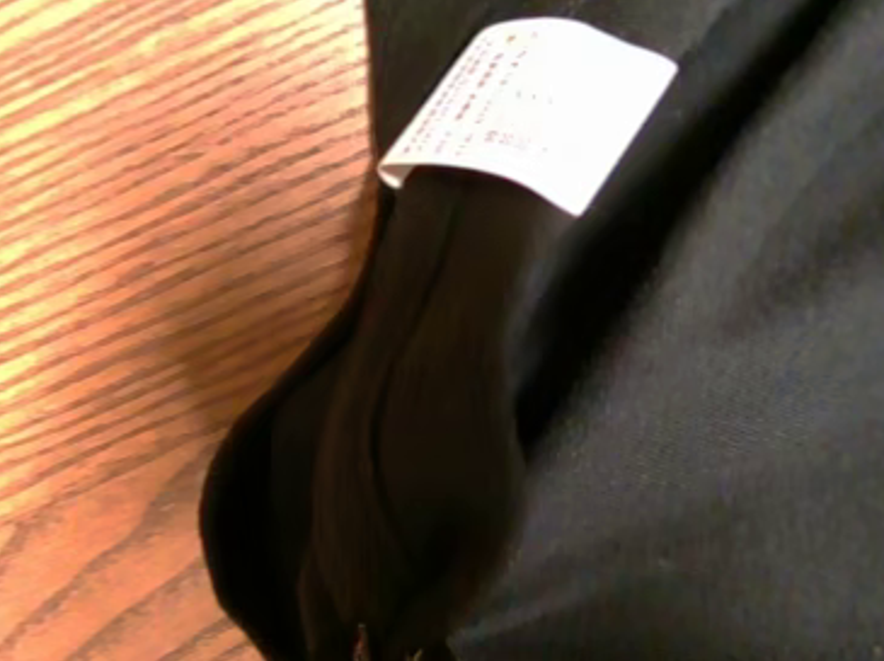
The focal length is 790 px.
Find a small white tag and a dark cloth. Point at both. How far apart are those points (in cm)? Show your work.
Small white tag: at (541, 105), depth ≈ 16.5 cm
Dark cloth: at (703, 449), depth ≈ 18.3 cm
Offset in the image plane ≈ 8.4 cm
Depth offset = 18.3 - 16.5 = 1.8 cm
Straight-line distance = √(offset in the image plane² + depth offset²) = √(8.4² + 1.8²) = 8.6 cm
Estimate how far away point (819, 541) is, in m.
0.190
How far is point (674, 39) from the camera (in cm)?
16.5
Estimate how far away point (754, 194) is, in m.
0.169
